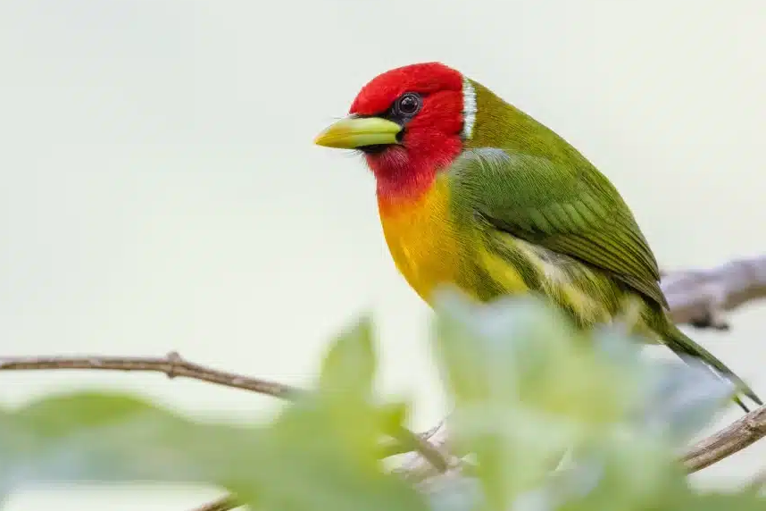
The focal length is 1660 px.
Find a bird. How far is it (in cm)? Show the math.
Position in the image: (502, 208)
Opposite edges: (355, 102), (761, 402)
Size in pixels = √((761 - 355)² + (402 - 102)²) = 505 px
Real size ≈ 13.8 cm
Distance from the camera = focal length · real size / size in pixels = 1660 · 13.8 / 505 = 45.4 cm
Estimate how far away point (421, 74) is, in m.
0.469
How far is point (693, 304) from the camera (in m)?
0.510
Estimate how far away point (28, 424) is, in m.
0.203
